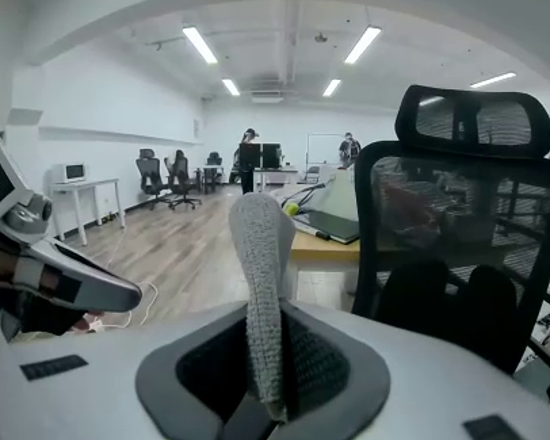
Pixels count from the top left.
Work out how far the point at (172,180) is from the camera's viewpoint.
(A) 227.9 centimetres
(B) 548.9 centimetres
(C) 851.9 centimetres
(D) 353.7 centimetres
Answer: D
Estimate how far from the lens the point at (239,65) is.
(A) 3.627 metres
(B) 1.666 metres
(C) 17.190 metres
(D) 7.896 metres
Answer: A
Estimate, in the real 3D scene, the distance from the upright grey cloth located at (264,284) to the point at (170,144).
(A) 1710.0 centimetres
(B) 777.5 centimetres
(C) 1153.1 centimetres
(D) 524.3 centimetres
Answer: D
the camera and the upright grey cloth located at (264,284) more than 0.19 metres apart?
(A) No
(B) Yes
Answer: A
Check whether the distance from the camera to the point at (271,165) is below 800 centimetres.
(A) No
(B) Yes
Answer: B
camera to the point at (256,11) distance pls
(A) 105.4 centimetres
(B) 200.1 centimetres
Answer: B
